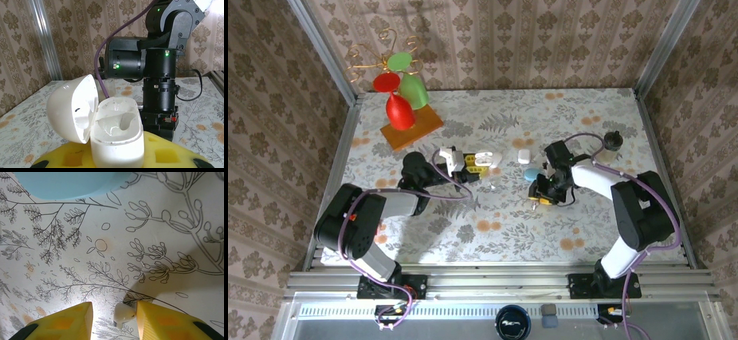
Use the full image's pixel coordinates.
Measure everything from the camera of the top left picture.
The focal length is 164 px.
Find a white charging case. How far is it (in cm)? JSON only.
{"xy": [117, 142], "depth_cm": 5.4}
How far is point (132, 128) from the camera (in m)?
0.06
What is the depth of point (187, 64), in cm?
69.6
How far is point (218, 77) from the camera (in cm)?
62.1
